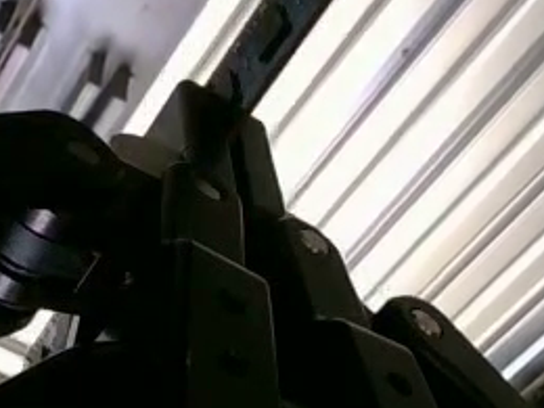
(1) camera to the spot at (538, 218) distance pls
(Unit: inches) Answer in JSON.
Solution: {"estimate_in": 14}
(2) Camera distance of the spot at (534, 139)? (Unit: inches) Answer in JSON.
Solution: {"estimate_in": 13}
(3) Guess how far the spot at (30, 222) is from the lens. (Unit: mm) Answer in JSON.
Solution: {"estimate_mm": 101}
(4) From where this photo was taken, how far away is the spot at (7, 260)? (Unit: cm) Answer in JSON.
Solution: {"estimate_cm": 10}
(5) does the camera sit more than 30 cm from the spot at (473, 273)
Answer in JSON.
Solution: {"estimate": true}
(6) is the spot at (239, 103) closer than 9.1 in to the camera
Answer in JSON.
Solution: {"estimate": true}
